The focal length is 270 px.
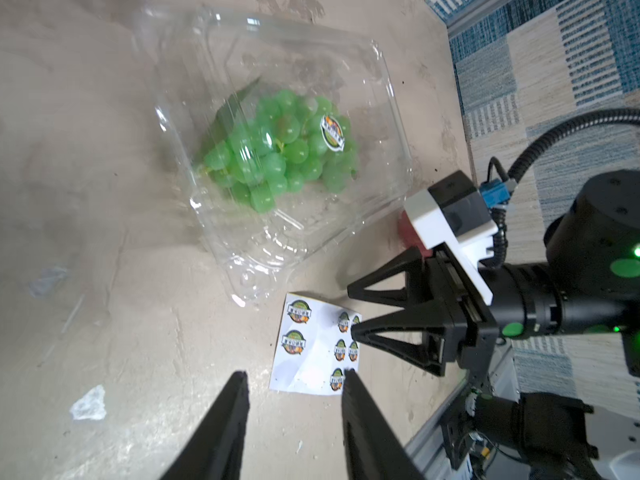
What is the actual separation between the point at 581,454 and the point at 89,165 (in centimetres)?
57.4

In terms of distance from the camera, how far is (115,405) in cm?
14.8

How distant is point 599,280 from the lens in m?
0.204

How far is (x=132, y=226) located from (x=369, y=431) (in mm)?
170

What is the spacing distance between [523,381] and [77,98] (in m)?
0.923

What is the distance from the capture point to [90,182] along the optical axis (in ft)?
0.491

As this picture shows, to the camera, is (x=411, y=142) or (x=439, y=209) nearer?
(x=439, y=209)

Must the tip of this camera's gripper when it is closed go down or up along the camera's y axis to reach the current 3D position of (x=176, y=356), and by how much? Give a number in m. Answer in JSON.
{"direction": "down", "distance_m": 0.025}

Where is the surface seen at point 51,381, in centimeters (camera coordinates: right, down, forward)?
(-14.0, 7.0, 13.0)

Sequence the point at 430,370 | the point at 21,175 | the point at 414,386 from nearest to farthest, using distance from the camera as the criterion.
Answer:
the point at 21,175 < the point at 430,370 < the point at 414,386

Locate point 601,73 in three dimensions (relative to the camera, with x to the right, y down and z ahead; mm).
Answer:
(546, -304, 565)

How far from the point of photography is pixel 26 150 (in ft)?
0.431

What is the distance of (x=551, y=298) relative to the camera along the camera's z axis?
0.232 m

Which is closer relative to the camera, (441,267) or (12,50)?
(12,50)

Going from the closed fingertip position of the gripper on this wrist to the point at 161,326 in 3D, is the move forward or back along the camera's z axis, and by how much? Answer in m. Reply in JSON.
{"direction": "forward", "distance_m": 0.073}

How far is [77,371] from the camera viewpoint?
0.138 meters

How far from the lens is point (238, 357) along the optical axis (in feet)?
0.668

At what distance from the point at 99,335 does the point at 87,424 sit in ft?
0.144

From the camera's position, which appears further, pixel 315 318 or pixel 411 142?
pixel 411 142

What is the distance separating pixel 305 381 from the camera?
245mm

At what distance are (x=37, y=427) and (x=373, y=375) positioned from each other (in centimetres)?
28.1

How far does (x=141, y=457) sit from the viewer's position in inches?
6.08

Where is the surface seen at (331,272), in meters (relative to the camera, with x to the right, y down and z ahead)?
(0.011, 0.031, 0.285)

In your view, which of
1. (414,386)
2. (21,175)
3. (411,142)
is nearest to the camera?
(21,175)

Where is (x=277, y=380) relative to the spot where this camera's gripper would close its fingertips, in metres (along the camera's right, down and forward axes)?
(-0.029, 0.062, 0.129)

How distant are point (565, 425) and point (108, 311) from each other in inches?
20.58

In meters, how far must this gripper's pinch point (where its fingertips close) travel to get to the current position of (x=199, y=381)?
0.122
